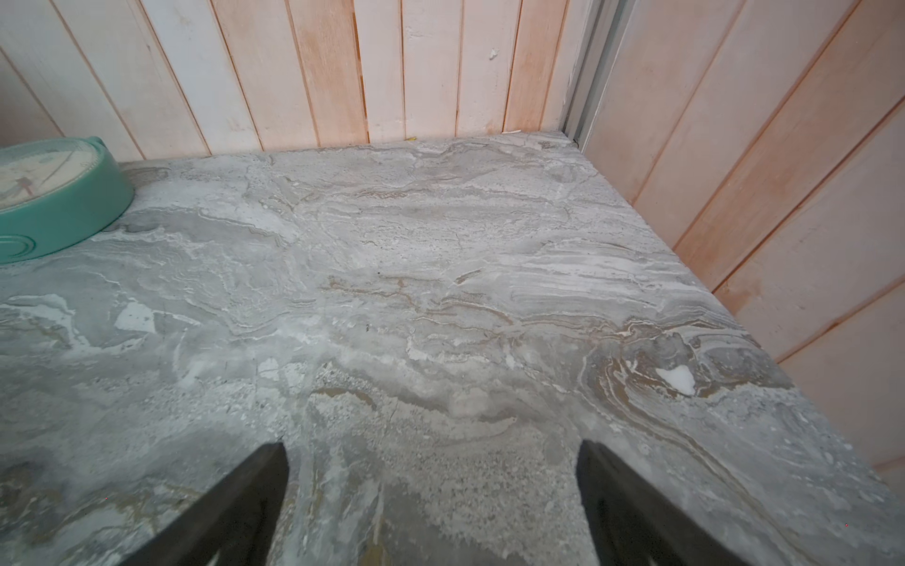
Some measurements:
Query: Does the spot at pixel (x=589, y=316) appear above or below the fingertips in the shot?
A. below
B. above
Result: B. above
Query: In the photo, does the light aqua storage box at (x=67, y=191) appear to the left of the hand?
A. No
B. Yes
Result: B. Yes
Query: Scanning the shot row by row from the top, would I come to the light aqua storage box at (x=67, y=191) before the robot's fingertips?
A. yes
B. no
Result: A. yes
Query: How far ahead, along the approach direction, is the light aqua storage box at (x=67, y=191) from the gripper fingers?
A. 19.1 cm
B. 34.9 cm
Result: A. 19.1 cm
